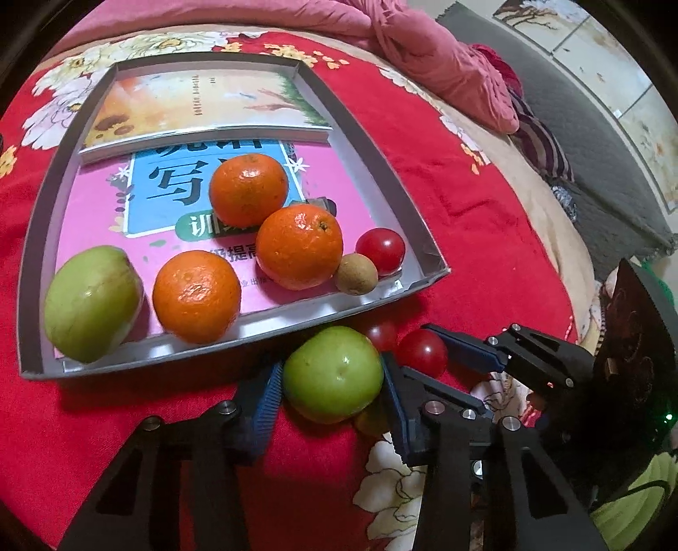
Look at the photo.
1. Can you tell me whether the grey shallow box @ column 373, row 157 or the green apple @ column 333, row 373 is closer to the camera?
green apple
2. The green apple @ column 333, row 373 is how far from the small brown fruit @ column 357, row 274 (cm)? Roughly is fine.
6
3. Which object, the spot at column 518, row 352 or the spot at column 384, row 160, has more distance to the camera?
spot at column 384, row 160
4. Need to know how much deeper the spot at column 347, row 185 is than the small brown fruit @ column 357, row 274. [cm] Roughly is fine.
6
5. Judging from the image, how far is the red tomato @ column 380, row 251 from the grey shallow box @ column 373, row 157 (cm)? Roughly is fine.
9
